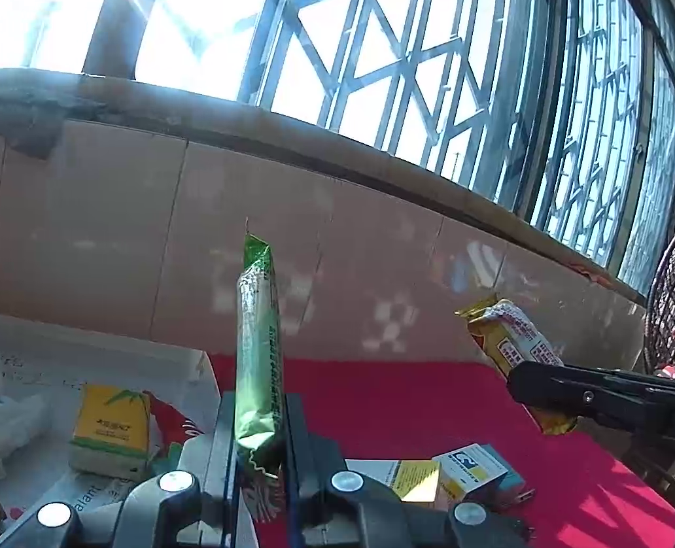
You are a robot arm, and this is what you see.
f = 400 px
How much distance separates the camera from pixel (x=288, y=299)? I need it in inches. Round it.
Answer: 20in
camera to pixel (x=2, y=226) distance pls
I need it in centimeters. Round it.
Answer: 31cm
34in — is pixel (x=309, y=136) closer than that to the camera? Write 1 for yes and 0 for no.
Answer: 1
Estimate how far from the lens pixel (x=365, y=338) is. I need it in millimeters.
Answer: 607mm
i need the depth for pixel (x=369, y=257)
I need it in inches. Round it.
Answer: 22in
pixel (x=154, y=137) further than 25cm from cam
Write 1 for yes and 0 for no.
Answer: 1
